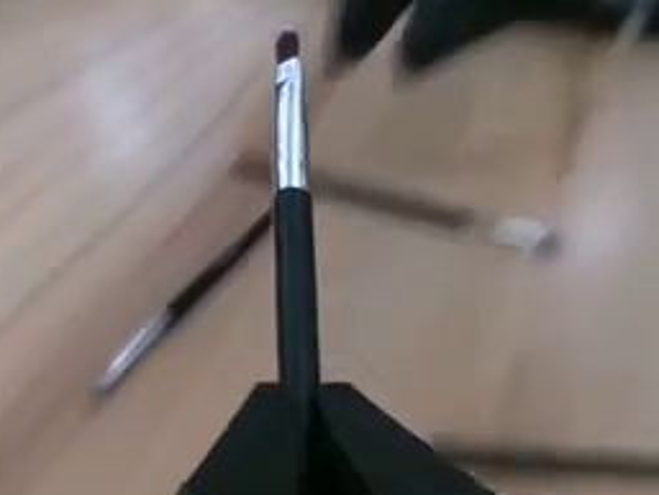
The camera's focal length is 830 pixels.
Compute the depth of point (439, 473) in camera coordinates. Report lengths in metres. Around 0.079 metres.
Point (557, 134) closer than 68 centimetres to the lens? yes
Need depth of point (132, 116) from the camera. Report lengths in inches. It's 16.1 inches away.
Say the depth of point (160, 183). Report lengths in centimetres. 35.7 centimetres from the camera.
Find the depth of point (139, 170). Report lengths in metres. The depth is 0.366 metres.
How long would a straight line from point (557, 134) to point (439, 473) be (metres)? 0.388 metres
